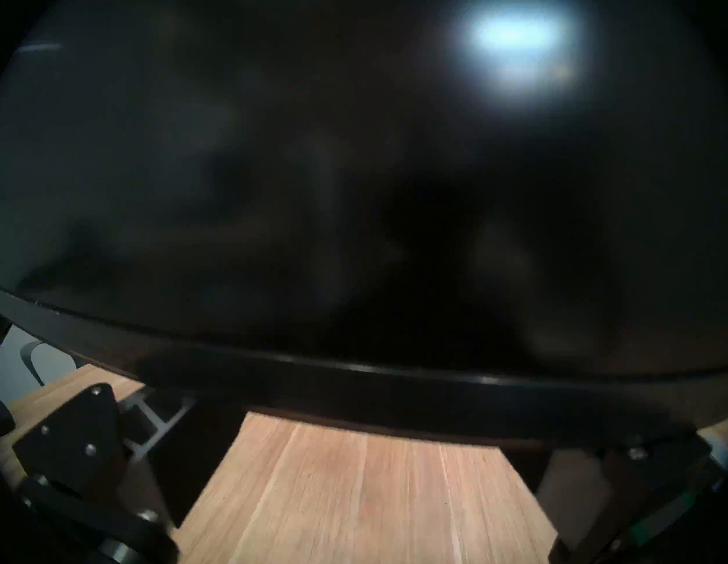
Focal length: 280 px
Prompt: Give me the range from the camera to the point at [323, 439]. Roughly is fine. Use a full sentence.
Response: The point at [323, 439] has a depth from the camera of 32 cm.

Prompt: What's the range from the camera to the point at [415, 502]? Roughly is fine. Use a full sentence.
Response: The camera's distance to the point at [415, 502] comes out to 23 cm.

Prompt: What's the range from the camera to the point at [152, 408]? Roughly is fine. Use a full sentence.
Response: Seen from the camera, the point at [152, 408] lies at a depth of 6 cm.

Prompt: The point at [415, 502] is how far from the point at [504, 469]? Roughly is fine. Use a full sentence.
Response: The vector from the point at [504, 469] to the point at [415, 502] has a length of 10 cm.

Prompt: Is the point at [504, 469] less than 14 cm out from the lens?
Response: no

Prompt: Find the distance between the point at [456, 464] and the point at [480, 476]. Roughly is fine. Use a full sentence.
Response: The distance from the point at [456, 464] to the point at [480, 476] is 3 cm.

